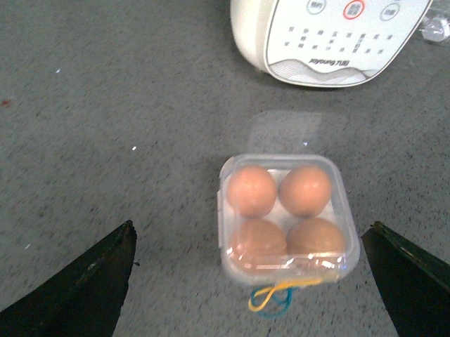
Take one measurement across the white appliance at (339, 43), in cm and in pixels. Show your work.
Actual size ~ 18.6 cm
Edge pixels: (236, 43), (404, 43)
Apparent size = 404 - 236 = 168 px
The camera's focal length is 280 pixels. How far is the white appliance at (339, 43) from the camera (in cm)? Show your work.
Depth = focal length * actual size / apparent size = 280 * 18.6 / 168 = 31.0 cm
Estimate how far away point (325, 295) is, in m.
0.235
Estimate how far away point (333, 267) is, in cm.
19.3
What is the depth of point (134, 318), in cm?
21.4
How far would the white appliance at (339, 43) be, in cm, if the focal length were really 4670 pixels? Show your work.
Depth = focal length * actual size / apparent size = 4670 * 18.6 / 168 = 517.0 cm
